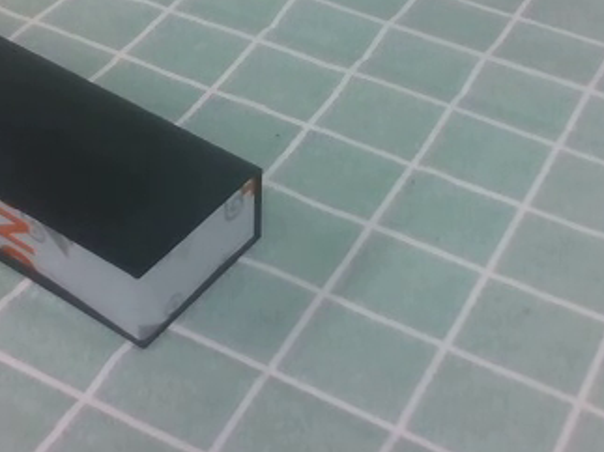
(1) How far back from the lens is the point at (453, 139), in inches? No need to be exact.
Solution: Maybe 19 in.
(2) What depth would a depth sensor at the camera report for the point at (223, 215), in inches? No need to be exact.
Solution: I'd say 16 in.
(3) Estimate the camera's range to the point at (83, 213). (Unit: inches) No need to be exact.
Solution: 15 in, roughly.
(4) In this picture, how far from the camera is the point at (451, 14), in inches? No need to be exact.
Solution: Approximately 22 in.
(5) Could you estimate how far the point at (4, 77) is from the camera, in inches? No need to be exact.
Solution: 17 in or so.
